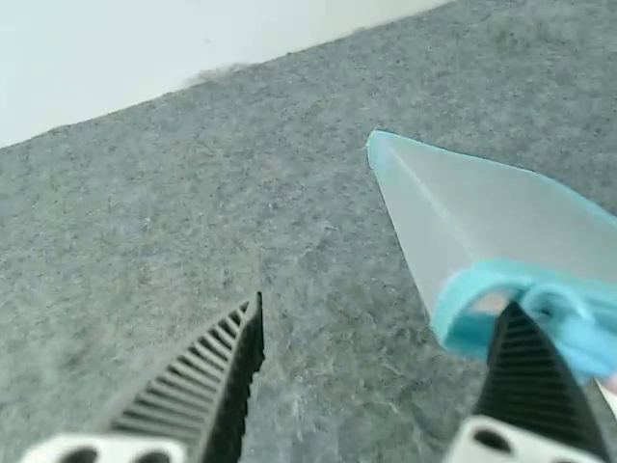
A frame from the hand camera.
camera to the point at [128, 155] distance pls
33.6cm.
camera to the point at [414, 93] distance pls
31.8cm.
camera to the point at [574, 355] distance pls
11.1cm.
camera to the point at [304, 171] distance pls
30.2cm.
camera to the point at [430, 130] distance pls
30.0cm.
camera to the point at [182, 248] distance pls
29.0cm.
Give an estimate of the distance between the point at [182, 248] and the point at [424, 26].
25.4cm.
What's the spatial distance between the point at [304, 171] and the point at [414, 93]?
10.1cm.
